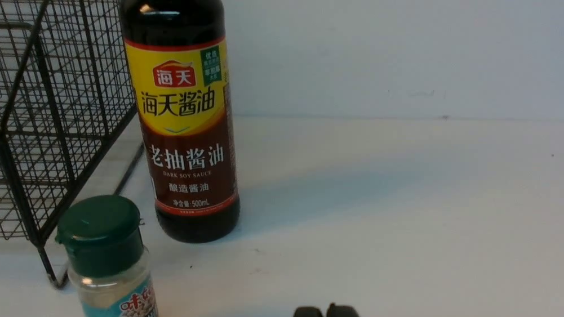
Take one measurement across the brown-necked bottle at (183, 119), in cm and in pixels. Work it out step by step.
Physical span ≈ 5.9 cm
Endpoints: (140, 123), (230, 116)
Apparent span = √((230 − 140)² + (123 − 116)²) = 90 px
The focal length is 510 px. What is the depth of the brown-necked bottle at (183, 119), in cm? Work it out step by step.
Depth = focal length × physical span / apparent span = 510 × 5.9 / 90 = 33.4 cm
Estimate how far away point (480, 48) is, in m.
0.551
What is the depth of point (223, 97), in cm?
34.6
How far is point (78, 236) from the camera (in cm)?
23.1
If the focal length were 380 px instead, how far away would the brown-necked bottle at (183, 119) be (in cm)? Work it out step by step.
Depth = focal length × physical span / apparent span = 380 × 5.9 / 90 = 24.9 cm
